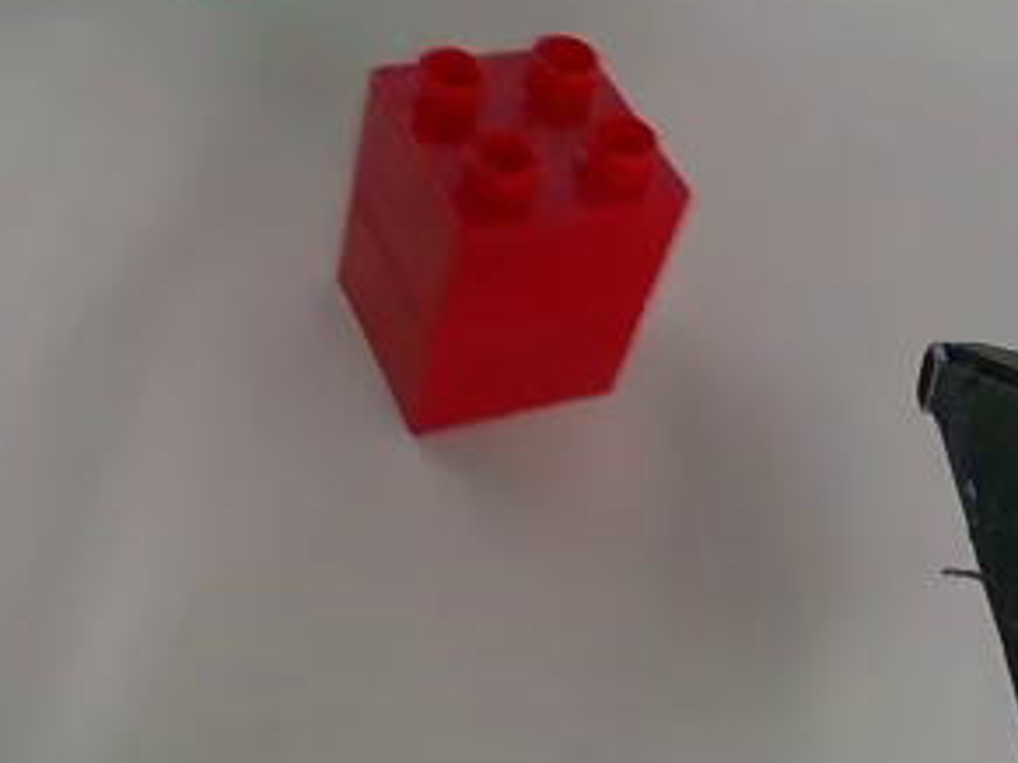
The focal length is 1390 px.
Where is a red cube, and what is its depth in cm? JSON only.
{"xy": [515, 204], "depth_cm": 15.9}
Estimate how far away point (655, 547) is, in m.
0.17
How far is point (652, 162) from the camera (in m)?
0.17
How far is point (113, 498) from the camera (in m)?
0.16
